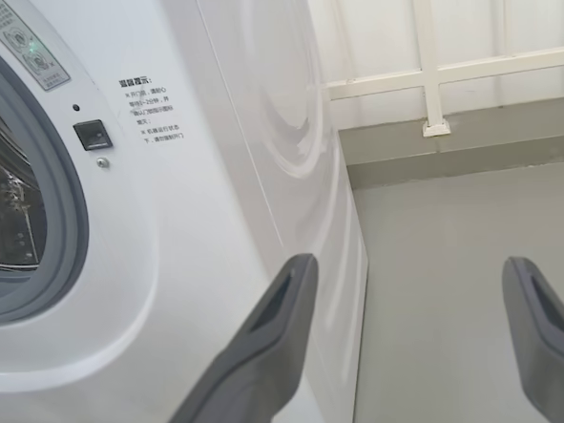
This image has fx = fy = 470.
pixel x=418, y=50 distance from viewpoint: 102.9 cm
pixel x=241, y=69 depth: 41.3 cm
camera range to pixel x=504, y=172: 102.3 cm
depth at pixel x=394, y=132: 121.5 cm
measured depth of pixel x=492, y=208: 91.4 cm
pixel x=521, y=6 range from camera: 97.8 cm
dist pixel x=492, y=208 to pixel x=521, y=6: 49.3 cm
